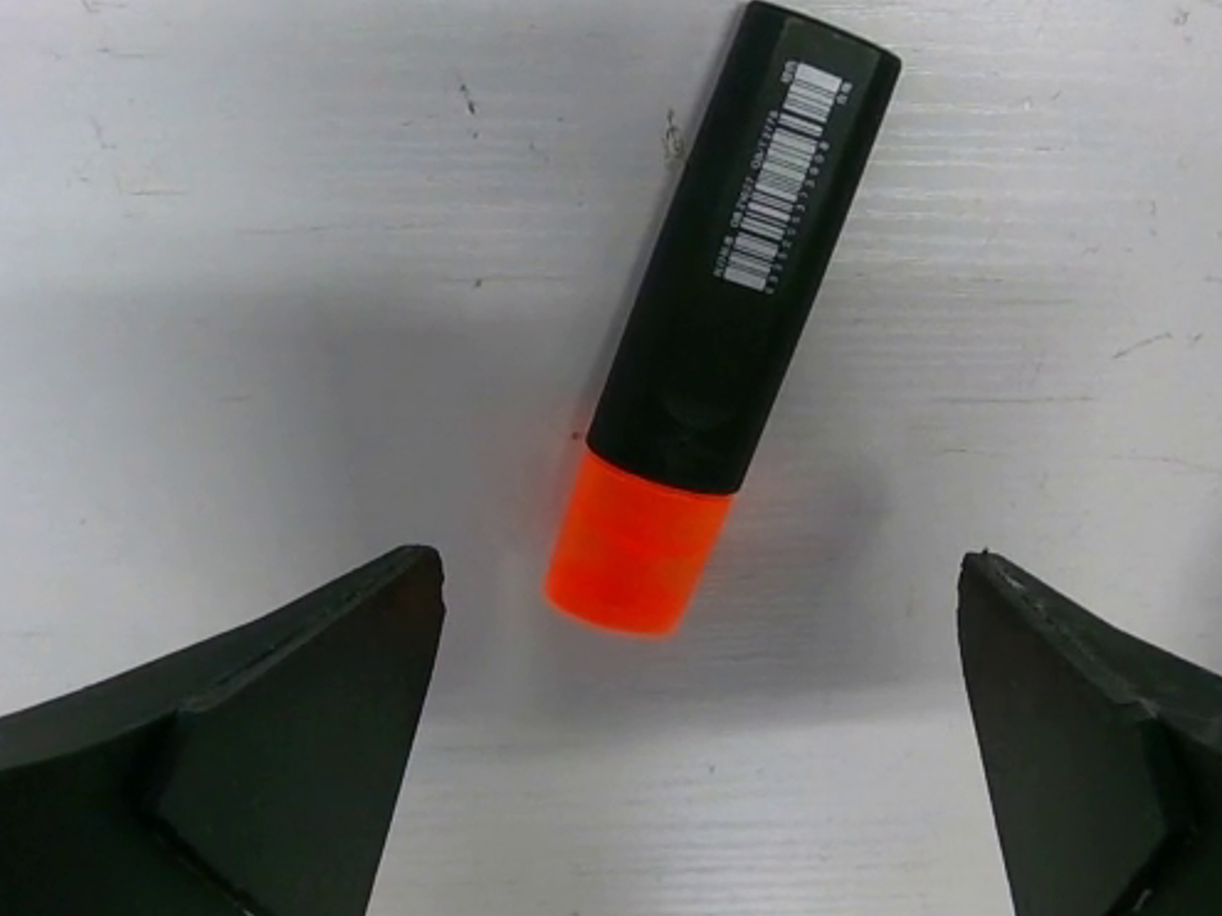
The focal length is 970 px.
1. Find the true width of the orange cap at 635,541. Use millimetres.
Best guess: 25 millimetres.
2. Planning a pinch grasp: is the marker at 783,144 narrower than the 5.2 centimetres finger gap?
yes
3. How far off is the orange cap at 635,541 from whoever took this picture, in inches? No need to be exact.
Maybe 6 inches.
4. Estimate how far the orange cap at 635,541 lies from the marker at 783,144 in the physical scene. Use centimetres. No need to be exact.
Roughly 7 centimetres in a straight line.
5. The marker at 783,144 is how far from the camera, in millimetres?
It's 139 millimetres away.
